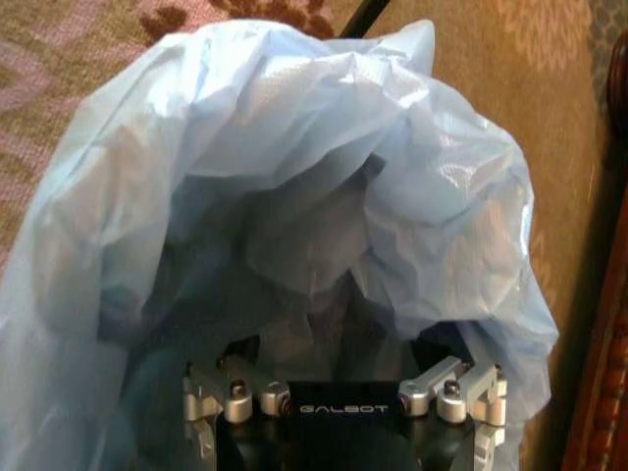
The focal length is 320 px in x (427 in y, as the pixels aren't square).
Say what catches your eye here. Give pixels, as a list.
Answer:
- garbage bag (294, 196)

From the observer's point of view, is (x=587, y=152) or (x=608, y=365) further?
(x=587, y=152)

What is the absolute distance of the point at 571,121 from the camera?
0.63 meters

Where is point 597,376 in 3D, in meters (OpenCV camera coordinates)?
(0.464, 0.166, 0.526)

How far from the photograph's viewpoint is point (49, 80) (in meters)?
0.27

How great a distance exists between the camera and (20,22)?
0.26 meters

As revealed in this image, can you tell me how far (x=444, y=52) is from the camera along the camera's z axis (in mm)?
479

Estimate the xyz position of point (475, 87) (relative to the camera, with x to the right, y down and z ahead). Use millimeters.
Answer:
(255, -185, 510)

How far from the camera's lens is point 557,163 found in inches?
24.14

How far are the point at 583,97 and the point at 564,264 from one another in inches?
10.06

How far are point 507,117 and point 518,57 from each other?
83 mm

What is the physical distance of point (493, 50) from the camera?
52.5 centimetres

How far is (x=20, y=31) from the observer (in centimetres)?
26.5

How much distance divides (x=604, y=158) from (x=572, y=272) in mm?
207

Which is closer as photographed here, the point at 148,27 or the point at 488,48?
the point at 148,27

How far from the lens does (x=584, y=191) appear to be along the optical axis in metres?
0.65

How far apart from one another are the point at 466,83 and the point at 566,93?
276mm

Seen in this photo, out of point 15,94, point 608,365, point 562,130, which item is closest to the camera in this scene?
point 15,94
